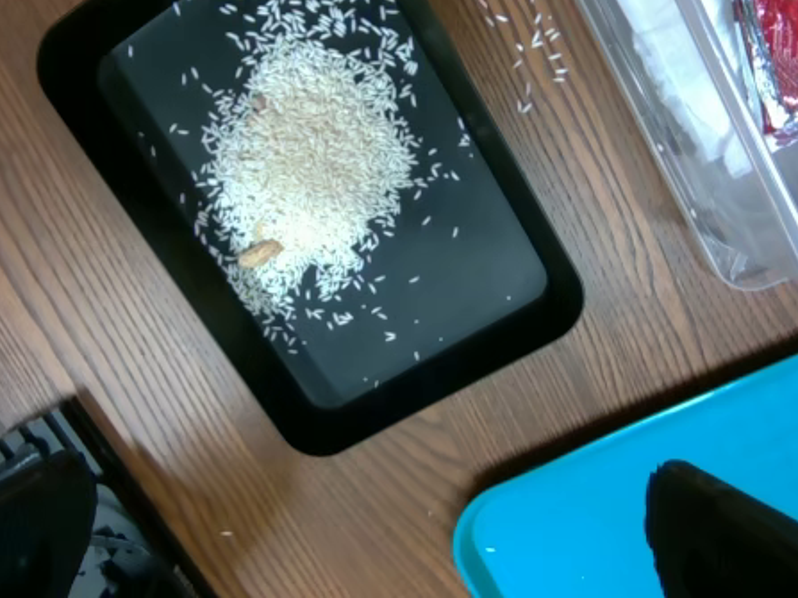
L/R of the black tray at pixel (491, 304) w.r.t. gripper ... Right.
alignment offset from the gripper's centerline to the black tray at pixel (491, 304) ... Right 7.0 cm, down 9.4 cm.
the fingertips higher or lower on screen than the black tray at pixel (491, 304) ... Lower.
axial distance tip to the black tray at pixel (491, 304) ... 23.5 cm.
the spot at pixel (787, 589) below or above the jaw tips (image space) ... Below.
